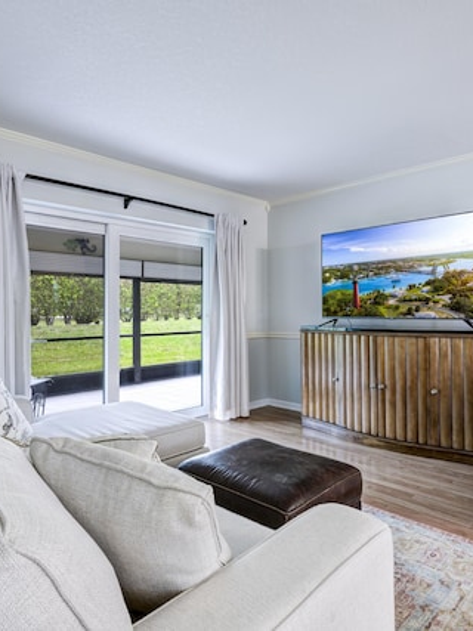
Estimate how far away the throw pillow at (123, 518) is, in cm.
69.5
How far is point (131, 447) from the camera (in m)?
0.959
